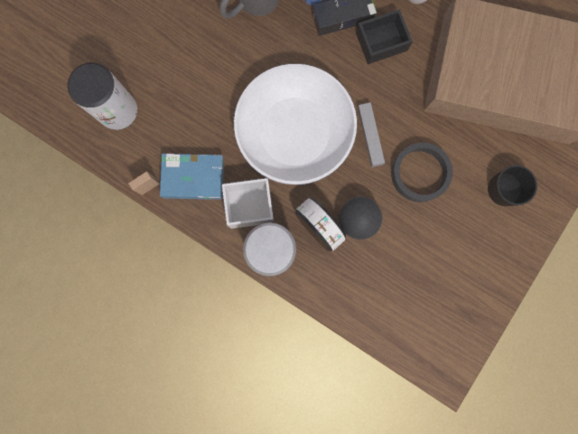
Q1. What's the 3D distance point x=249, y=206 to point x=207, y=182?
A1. 7.8 cm

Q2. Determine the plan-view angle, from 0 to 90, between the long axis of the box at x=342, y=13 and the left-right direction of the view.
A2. 16 degrees

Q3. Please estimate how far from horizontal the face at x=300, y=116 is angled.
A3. 0 degrees

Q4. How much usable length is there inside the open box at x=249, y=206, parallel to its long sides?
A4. 6.3 cm

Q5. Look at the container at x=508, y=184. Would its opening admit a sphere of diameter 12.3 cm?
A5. No

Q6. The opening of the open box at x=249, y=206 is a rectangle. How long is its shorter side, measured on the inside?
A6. 5.6 cm

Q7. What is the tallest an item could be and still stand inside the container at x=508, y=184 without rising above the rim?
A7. 4.2 cm

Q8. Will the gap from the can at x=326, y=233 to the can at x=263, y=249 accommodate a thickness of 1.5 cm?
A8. Yes

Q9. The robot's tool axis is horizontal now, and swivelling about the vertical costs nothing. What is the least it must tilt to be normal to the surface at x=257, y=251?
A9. 90 degrees

